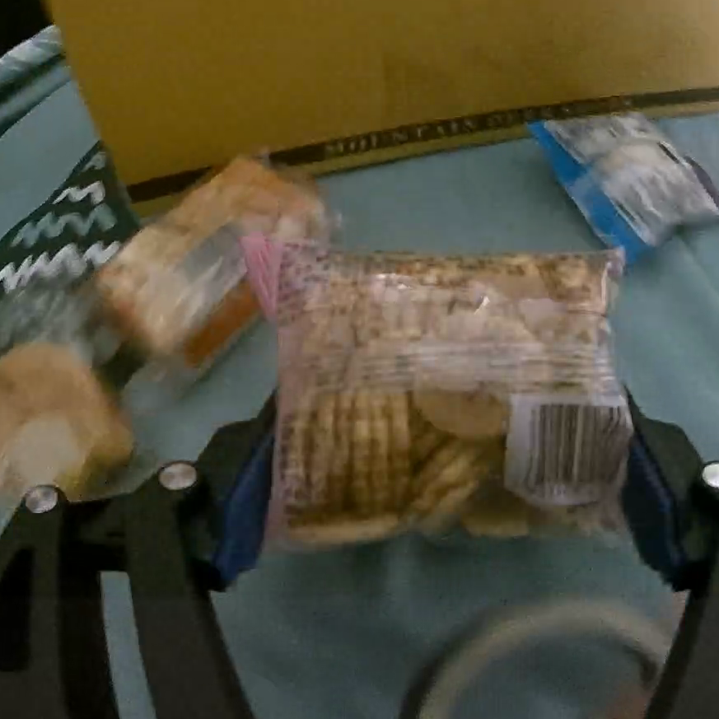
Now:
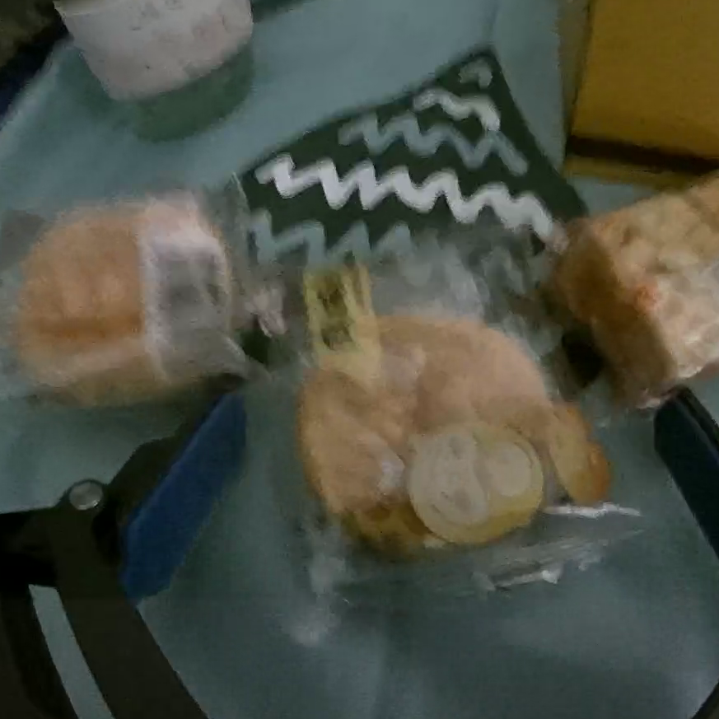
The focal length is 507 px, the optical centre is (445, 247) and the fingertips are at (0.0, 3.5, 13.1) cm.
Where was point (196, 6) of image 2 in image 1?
out of view
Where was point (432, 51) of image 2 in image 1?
[71, 153]
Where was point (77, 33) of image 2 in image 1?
out of view
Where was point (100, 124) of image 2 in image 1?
out of view
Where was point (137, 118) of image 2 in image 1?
out of view
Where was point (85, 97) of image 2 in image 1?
out of view
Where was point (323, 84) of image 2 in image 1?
[7, 205]
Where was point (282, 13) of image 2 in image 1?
out of view
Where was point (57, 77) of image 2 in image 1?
out of view
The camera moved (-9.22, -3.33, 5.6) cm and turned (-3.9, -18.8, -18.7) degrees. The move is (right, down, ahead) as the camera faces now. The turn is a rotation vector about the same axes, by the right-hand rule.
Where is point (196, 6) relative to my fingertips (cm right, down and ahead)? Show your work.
Same point in image 1: out of view, so can't triangulate
Depth ≈ 15.1 cm
Right of the camera ≈ -9.0 cm
Down from the camera ≈ -8.7 cm
From the fingertips = (right, down, depth) - fingertips = (-9.0, -8.7, 15.1) - (0.0, 3.5, 13.1) = (-9.0, -12.2, 2.0) cm
Would the fingertips close on that exact spot? no
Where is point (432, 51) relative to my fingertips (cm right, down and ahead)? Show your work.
Same point in image 1: (71, 153)
Lens distortion: too large to triangulate
Depth ≈ 21.1 cm
Right of the camera ≈ -0.6 cm
Down from the camera ≈ -8.6 cm
From the fingertips = (right, down, depth) - fingertips = (-0.6, -8.6, 21.1) - (0.0, 3.5, 13.1) = (-0.6, -12.1, 8.0) cm
Would the fingertips close on that exact spot? no
